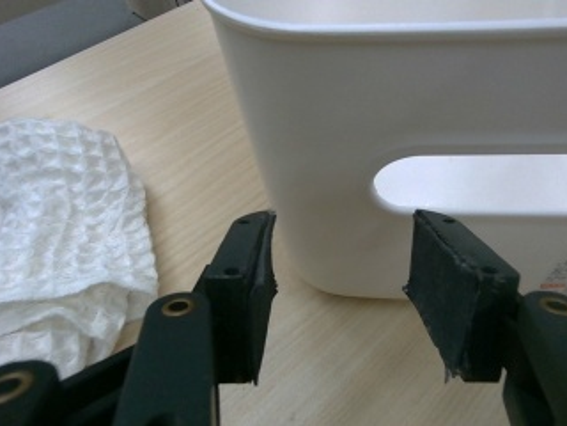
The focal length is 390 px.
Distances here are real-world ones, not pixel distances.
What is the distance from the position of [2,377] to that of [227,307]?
3.4 cm

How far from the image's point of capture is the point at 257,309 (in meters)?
0.079

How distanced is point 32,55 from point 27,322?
2.112 metres

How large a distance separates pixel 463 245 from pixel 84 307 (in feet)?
0.577

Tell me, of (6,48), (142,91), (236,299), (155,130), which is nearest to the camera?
(236,299)

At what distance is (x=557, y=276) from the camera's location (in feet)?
0.524

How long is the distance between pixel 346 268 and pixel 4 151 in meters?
0.203

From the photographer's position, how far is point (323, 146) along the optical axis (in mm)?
97

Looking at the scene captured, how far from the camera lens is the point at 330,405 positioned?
17.1cm

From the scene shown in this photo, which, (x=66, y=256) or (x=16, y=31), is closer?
(x=66, y=256)

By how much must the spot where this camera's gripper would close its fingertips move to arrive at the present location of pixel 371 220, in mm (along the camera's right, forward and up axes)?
(12, 19, 5)

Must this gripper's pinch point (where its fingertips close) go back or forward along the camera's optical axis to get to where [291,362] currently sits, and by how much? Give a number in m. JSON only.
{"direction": "forward", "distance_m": 0.073}

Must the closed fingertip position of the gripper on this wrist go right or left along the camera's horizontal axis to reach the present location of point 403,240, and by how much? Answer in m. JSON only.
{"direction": "right", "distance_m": 0.027}

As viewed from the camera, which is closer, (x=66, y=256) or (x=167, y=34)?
(x=66, y=256)

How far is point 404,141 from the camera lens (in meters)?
0.093

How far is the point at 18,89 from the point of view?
381 millimetres

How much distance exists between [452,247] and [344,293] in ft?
0.388

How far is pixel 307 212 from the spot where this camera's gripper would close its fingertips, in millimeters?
26

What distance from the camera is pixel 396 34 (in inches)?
2.85

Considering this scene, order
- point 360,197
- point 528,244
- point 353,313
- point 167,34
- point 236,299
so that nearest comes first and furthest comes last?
point 236,299 → point 360,197 → point 528,244 → point 353,313 → point 167,34

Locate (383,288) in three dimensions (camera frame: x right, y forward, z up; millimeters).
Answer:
(48, 181, -36)

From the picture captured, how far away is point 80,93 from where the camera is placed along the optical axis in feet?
1.183

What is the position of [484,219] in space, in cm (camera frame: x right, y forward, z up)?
(7.0, 12.8, -0.2)

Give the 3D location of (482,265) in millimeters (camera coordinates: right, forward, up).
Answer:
(38, 70, -10)

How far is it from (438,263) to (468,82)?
39 millimetres

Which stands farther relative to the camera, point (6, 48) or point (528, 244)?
point (6, 48)

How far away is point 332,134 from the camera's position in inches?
3.70
